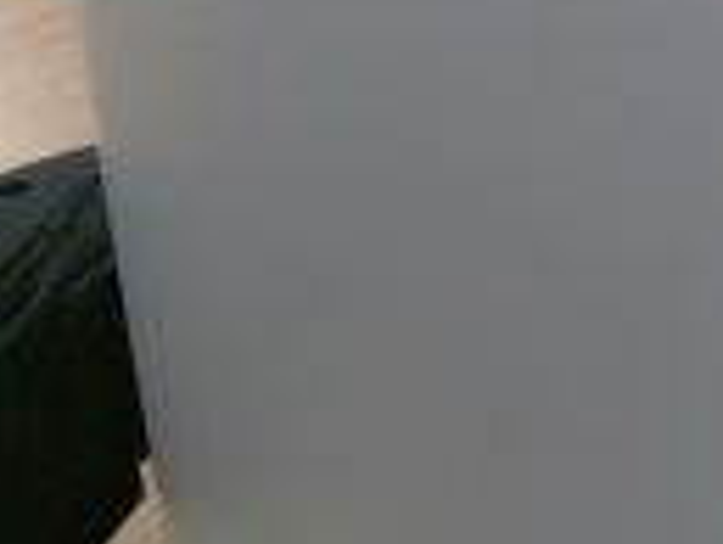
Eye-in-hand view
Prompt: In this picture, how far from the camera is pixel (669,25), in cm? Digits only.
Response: 4.8

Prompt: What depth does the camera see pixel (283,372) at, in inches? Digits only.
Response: 2.6

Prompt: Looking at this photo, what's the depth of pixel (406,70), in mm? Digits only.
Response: 53

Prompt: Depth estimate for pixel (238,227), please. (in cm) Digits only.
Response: 6.3

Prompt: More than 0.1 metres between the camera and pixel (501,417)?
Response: nope

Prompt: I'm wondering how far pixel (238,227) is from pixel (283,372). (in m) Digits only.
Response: 0.008

